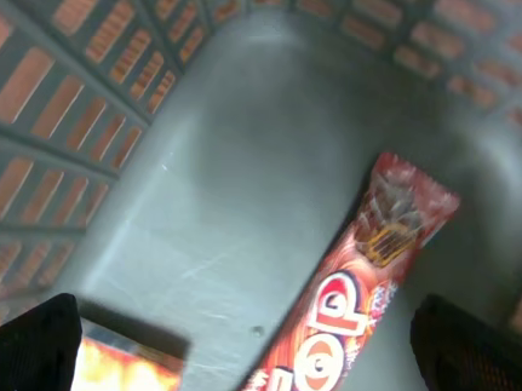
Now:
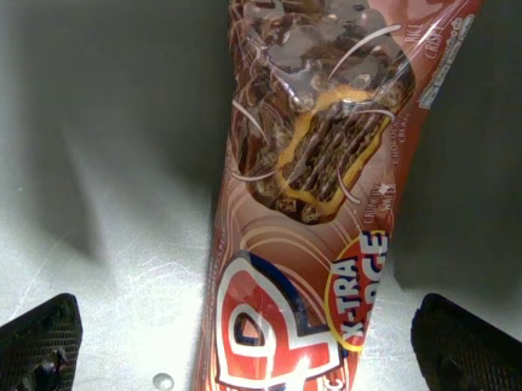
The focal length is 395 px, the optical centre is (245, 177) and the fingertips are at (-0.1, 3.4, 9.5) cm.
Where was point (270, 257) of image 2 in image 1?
[353, 276]
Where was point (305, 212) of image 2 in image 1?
[375, 261]
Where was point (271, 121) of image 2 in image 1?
[373, 225]
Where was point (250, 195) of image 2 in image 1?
[354, 248]
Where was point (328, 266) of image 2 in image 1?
[375, 286]
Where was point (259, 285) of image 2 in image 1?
[345, 285]
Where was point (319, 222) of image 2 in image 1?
[378, 266]
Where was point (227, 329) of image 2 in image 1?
[321, 301]
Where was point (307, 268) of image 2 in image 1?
[368, 283]
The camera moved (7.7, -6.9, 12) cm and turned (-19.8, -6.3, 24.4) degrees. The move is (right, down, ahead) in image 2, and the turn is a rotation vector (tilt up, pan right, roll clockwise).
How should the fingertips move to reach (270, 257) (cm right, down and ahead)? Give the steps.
Match in image 1: (353, 276)
Lens distortion: small
With the camera's turn undone = (353, 276) rotated by (19.8, 6.3, -24.4) degrees = (403, 78)
Disparity in y = 78 - 257 = -179 px
Pixels from centre = 78 - 177 = -99 px
Depth = (focal length * move down - pixels from centre * move ahead) / disparity = (395 * (-6.9) - (-99) * 12) / (-179) = (-2725.5 - (-1188)) / (-179) = -1537.5 / (-179) = 8.6 cm
Right of the camera = (x - centre x) * depth / focal length = (270 - 245) * 8.6 / 395 = 0.5 cm
Down from the camera = (y - centre y) * depth / focal length = (257 - 177) * 8.6 / 395 = 1.7 cm
Offset = (right, down, depth) - fingertips = (0.5, 1.7, 8.6) - (-0.1, 3.4, 9.5) = (0.6, -1.7, -0.9) cm
Between the fingers? no
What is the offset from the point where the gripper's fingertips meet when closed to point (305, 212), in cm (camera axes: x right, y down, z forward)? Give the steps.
Match in image 1: (375, 261)
Lens distortion: small
With the camera's turn undone = (375, 261) rotated by (19.8, 6.3, -24.4) degrees = (421, 53)
Disparity in y = 53 - 212 = -159 px
Pixels from centre = 53 - 177 = -124 px
Depth = (focal length * move down - pixels from centre * move ahead) / disparity = (395 * (-6.9) - (-124) * 12) / (-159) = (-2725.5 - (-1488)) / (-159) = -1237.5 / (-159) = 7.8 cm
Right of the camera = (x - centre x) * depth / focal length = (305 - 245) * 7.8 / 395 = 1.2 cm
Down from the camera = (y - centre y) * depth / focal length = (212 - 177) * 7.8 / 395 = 0.7 cm
Offset = (right, down, depth) - fingertips = (1.2, 0.7, 7.8) - (-0.1, 3.4, 9.5) = (1.3, -2.7, -1.7) cm
Between the fingers? no
